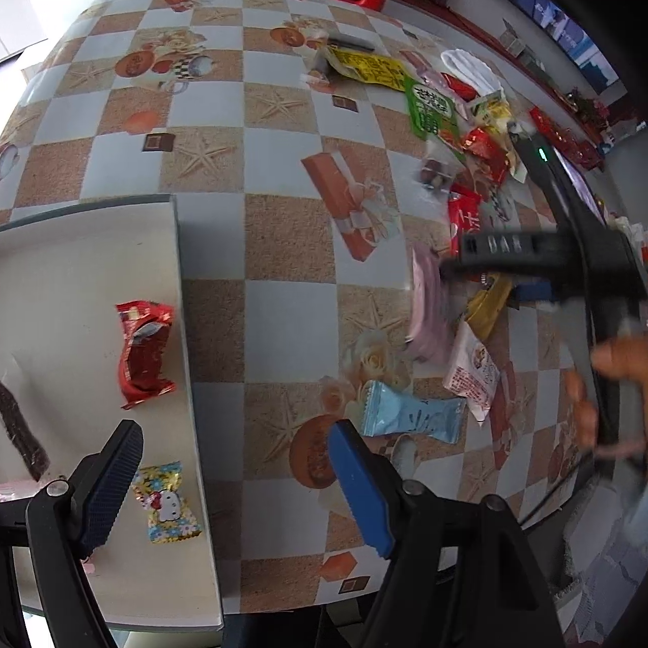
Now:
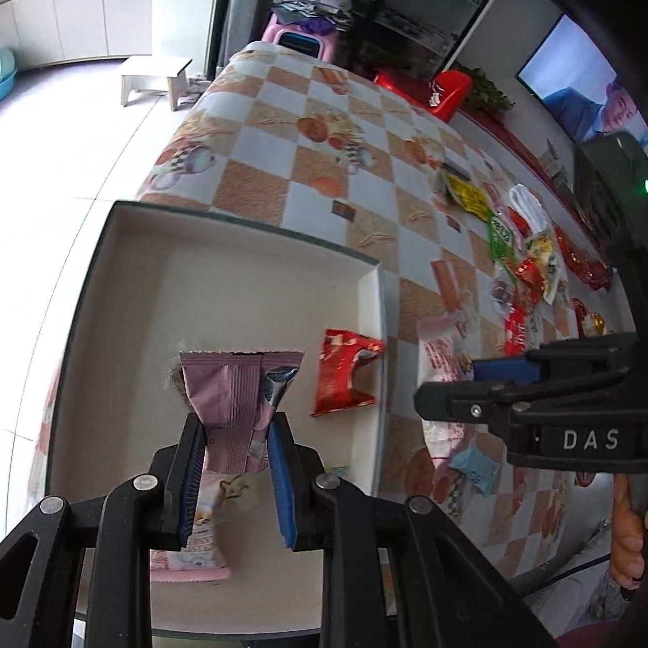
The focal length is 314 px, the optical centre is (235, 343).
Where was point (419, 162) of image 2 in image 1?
[291, 46]
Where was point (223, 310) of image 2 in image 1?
[25, 317]
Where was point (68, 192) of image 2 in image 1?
hidden
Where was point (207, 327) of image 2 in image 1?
[16, 338]
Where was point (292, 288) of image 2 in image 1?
[88, 265]
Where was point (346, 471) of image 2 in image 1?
[187, 464]
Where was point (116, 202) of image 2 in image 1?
out of view
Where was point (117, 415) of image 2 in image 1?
out of view
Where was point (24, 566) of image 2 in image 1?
on the gripper
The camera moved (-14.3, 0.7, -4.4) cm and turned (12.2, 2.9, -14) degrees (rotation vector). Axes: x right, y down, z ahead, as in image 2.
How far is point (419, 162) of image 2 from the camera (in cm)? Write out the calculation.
Same point in image 1: (291, 46)
Lens distortion: too large to triangulate
Depth ≈ 33.1 cm
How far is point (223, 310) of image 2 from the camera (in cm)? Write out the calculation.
Same point in image 1: (25, 317)
Lens distortion: too large to triangulate
Depth ≈ 22.3 cm
